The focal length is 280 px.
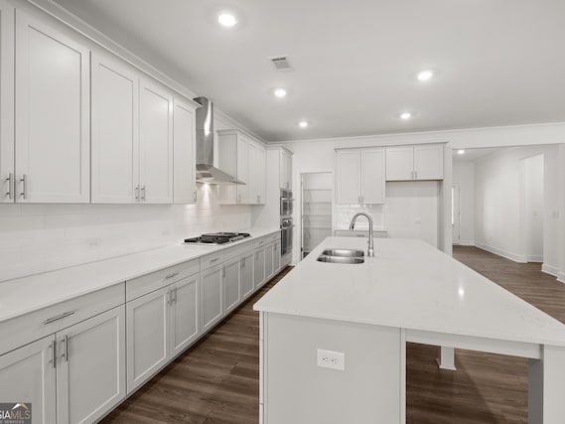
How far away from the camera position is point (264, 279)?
14.3ft

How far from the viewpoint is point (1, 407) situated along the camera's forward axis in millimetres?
1217

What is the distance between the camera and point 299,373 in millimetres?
1242

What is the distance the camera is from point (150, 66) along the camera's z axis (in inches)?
107

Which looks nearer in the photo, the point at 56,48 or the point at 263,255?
the point at 56,48

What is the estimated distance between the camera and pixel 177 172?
2732 mm

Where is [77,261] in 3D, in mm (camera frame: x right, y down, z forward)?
(-1520, 370, 2078)

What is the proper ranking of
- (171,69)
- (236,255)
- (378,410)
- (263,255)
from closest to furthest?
1. (378,410)
2. (171,69)
3. (236,255)
4. (263,255)

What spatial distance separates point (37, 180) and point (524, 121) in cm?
630

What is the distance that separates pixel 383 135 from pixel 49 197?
5226 mm

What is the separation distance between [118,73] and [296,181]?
4.16 meters

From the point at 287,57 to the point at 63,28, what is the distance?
64.8 inches

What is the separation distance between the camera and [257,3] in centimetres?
186

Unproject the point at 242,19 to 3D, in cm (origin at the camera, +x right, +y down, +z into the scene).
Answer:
(-29, -141, 202)

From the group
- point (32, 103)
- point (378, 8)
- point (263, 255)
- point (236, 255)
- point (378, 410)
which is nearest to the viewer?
point (378, 410)

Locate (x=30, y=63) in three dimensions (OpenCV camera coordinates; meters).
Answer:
(-1.34, -0.79, 1.49)

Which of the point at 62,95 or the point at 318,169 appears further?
the point at 318,169

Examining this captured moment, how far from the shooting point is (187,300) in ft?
7.87

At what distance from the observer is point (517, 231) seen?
6.32 m

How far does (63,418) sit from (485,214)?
9.50m

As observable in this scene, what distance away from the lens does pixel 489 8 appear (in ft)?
6.23

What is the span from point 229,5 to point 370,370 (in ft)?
7.58

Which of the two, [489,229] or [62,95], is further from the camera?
[489,229]
